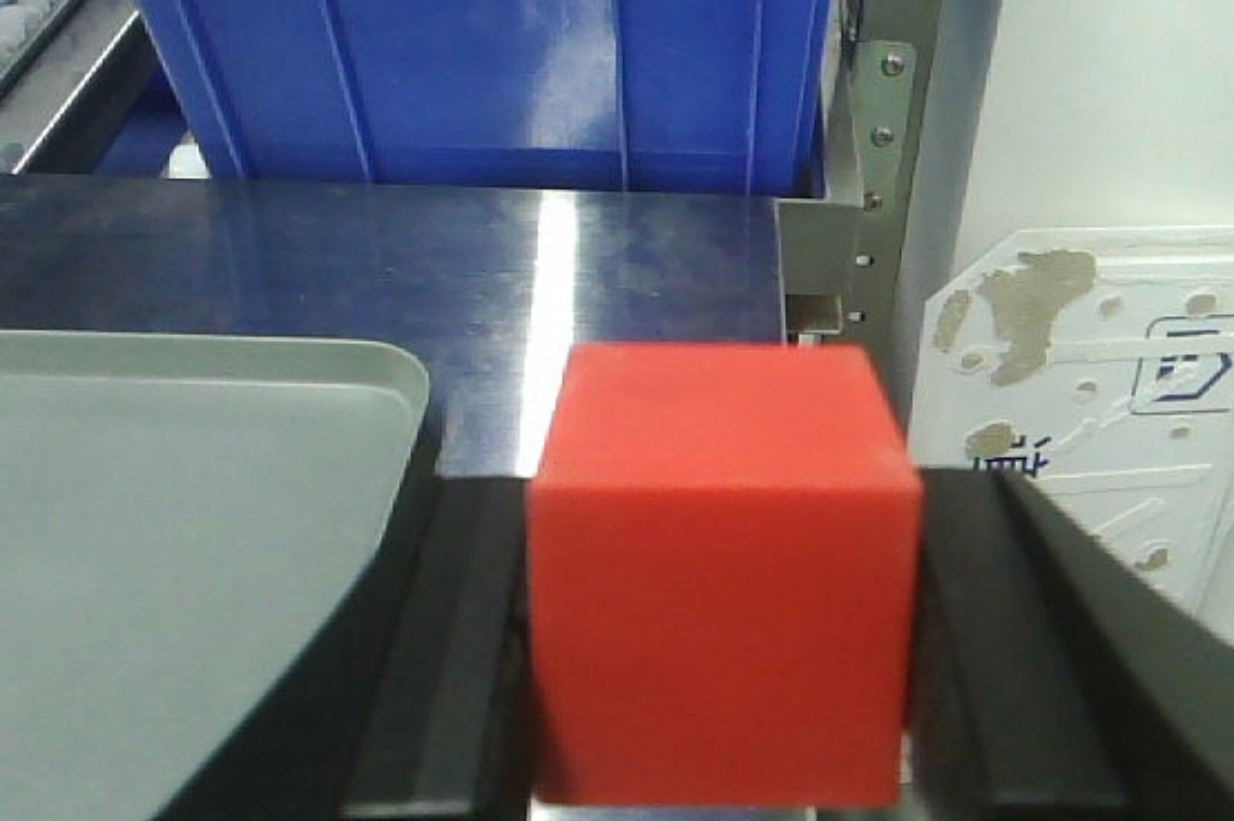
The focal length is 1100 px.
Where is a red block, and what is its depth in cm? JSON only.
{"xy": [726, 565], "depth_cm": 8.6}
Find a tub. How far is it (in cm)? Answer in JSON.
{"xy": [480, 5], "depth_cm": 50.3}
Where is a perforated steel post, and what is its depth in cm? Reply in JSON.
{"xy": [893, 63], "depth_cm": 66.5}
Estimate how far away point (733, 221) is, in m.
0.538
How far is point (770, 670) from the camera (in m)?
0.089
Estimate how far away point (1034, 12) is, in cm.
73.0
